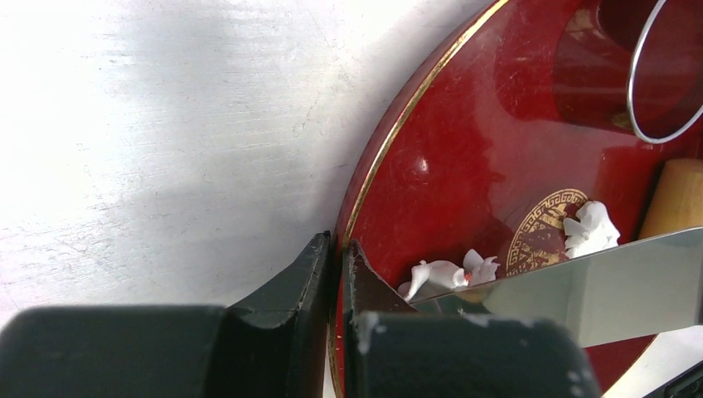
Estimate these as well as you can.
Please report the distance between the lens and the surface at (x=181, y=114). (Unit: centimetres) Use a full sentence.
The camera is separated from the surface at (x=181, y=114) by 11.4 cm.
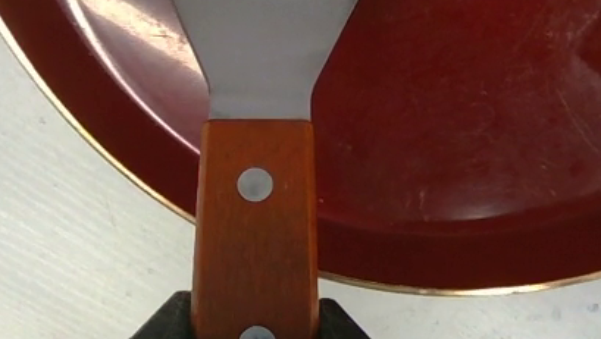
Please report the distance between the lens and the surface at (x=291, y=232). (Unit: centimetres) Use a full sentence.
The camera is separated from the surface at (x=291, y=232) by 12.3 cm.
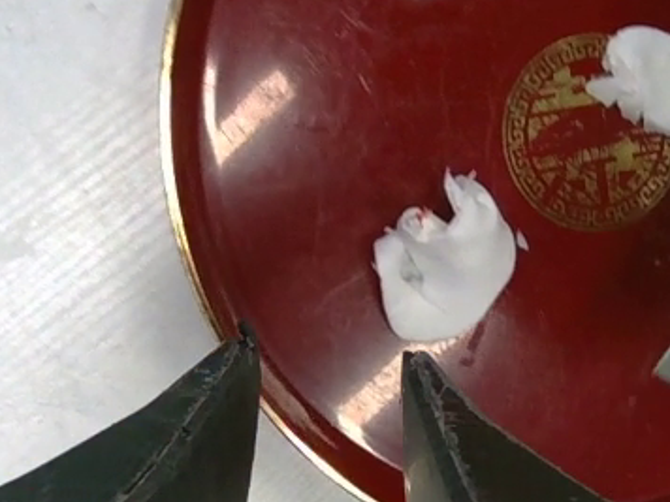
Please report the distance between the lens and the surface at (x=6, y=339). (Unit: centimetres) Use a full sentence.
The camera is separated from the surface at (x=6, y=339) by 27.0 cm.
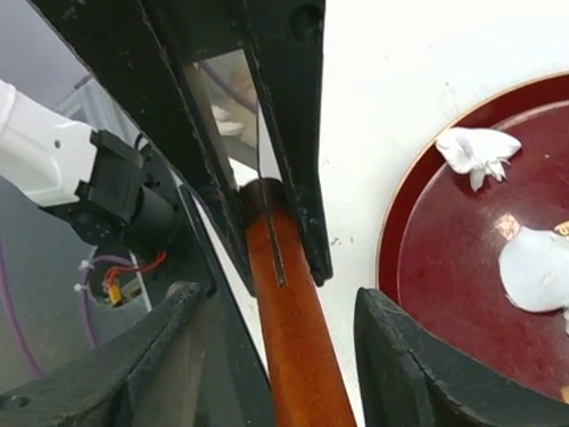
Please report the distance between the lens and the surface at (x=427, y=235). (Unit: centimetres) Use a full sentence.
The camera is separated from the surface at (x=427, y=235) by 47.5 cm.
